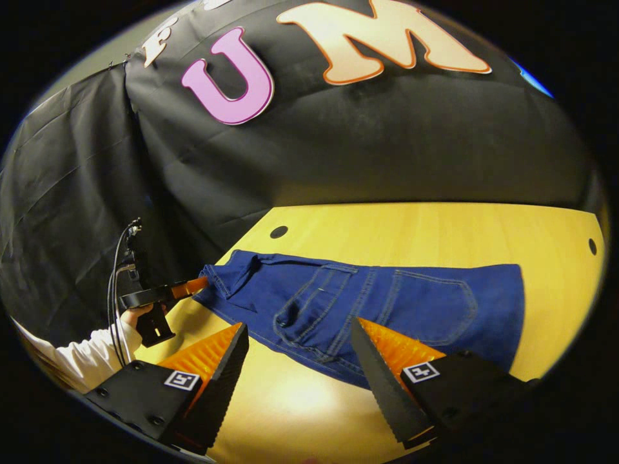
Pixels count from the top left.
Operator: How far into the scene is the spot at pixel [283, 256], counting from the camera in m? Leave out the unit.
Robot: 0.443
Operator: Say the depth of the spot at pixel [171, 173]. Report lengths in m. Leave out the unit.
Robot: 0.699
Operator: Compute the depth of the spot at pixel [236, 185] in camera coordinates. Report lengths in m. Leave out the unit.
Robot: 0.636
